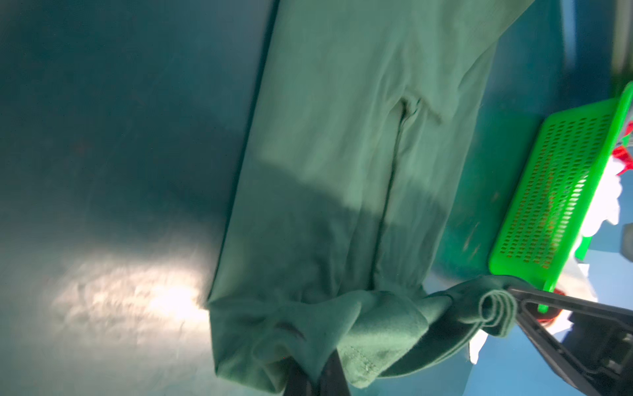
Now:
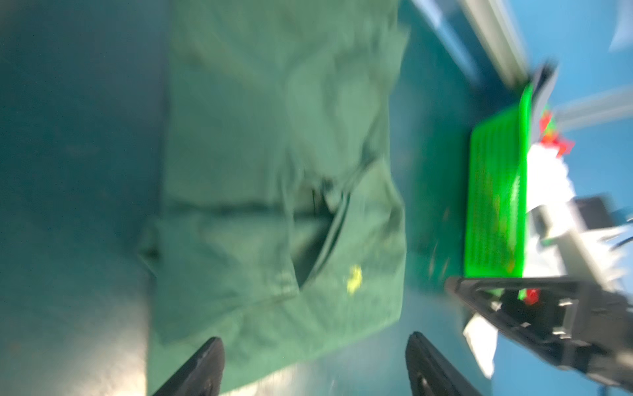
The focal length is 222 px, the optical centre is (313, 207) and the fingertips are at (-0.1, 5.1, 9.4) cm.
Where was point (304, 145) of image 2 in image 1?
[417, 44]
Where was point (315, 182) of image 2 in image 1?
[412, 97]
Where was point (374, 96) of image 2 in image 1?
[495, 25]
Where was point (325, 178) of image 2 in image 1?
[423, 99]
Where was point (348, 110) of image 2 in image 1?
[466, 29]
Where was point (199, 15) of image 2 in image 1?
out of view
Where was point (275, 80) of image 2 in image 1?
out of view
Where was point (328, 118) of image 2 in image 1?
[445, 30]
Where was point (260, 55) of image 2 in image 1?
out of view
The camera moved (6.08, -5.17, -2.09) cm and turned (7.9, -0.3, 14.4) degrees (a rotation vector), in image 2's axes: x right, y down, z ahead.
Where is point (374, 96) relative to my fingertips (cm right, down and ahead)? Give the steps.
Match in image 1: (495, 25)
Lens distortion: small
Without the rotation = (495, 25) rotated by (-7.9, 0.3, -14.4) degrees = (435, 36)
Parallax in x = 435 - 374 = 61 px
Pixels from centre = 435 - 313 = 122 px
Depth = (focal length · move right - pixels from centre · move ahead) / parallax = (222 · 6.08 - 122 · (-2.09)) / 61 = (1349.76 - (-254.98)) / 61 = 1604.74 / 61 = 26.3 cm
Right of the camera ≈ 7.2 cm
Down from the camera ≈ -12.3 cm
From the fingertips = (right, down, depth) - fingertips = (7.2, -12.3, 26.3) - (-0.1, 5.1, 9.4) = (7.3, -17.4, 16.9) cm
Is that point where the fingertips would close? no
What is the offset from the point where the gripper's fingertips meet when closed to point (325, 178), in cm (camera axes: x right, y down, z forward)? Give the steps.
Match in image 1: (423, 99)
Lens distortion: small
Without the rotation = (423, 99) rotated by (-7.9, 0.3, -14.4) degrees = (393, 112)
Parallax in x = 393 - 325 = 68 px
Pixels from centre = 393 - 313 = 80 px
Depth = (focal length · move right - pixels from centre · move ahead) / parallax = (222 · 6.08 - 80 · (-2.09)) / 68 = (1349.76 - (-167.2)) / 68 = 1516.96 / 68 = 22.3 cm
Right of the camera = (x - centre x) · depth / focal length = (325 - 313) · 22.3 / 222 = 1.2 cm
Down from the camera = (y - centre y) · depth / focal length = (178 - 207) · 22.3 / 222 = -2.9 cm
From the fingertips = (right, down, depth) - fingertips = (1.2, -2.9, 22.3) - (-0.1, 5.1, 9.4) = (1.3, -8.0, 12.9) cm
Is that point where the fingertips would close? no
